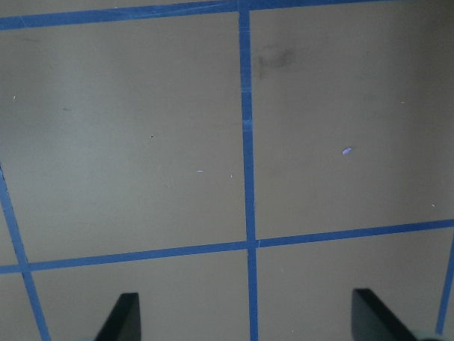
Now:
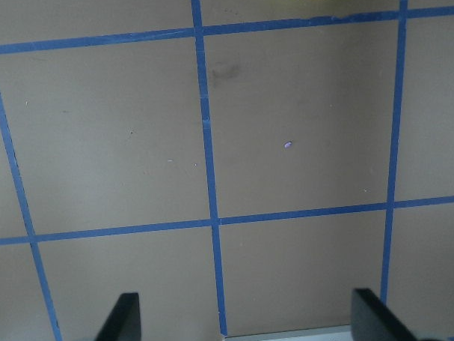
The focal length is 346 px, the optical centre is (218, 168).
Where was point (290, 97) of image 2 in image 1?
[354, 92]
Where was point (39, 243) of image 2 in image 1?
[33, 273]
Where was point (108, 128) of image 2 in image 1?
[122, 130]
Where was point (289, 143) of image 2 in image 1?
[349, 149]
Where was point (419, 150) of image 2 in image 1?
out of view
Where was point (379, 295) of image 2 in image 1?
[436, 323]
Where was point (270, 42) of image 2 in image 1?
[334, 20]
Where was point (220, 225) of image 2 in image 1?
[257, 249]
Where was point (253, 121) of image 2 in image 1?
[306, 122]
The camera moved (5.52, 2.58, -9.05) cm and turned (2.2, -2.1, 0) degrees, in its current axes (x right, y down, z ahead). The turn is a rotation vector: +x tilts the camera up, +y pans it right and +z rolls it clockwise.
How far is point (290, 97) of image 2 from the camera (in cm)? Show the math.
In image 1: (354, 92)
Lens distortion: small
Without the rotation = (354, 92) rotated by (-2.2, 2.1, 0) degrees = (368, 105)
Parallax in x = 368 − 290 = 78 px
Pixels from centre = 368 − 218 = 150 px
Depth = (focal length × move right − pixels from centre × move ahead) ÷ parallax = (346 × 5.52 − 150 × (-9.05)) ÷ 78 = (1909.92 − (-1357.5)) ÷ 78 = 3267.42 ÷ 78 = 41.9 cm
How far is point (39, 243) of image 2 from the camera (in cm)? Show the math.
In image 1: (33, 273)
Lens distortion: small
Without the rotation = (33, 273) rotated by (-2.2, 2.1, 0) degrees = (47, 286)
Parallax in y = 286 − 243 = 43 px
Pixels from centre = 286 − 168 = 118 px
Depth = (focal length × move down − pixels from centre × move ahead) ÷ parallax = (346 × 2.58 − 118 × (-9.05)) ÷ 43 = (892.68 − (-1067.9)) ÷ 43 = 1960.58 ÷ 43 = 45.6 cm
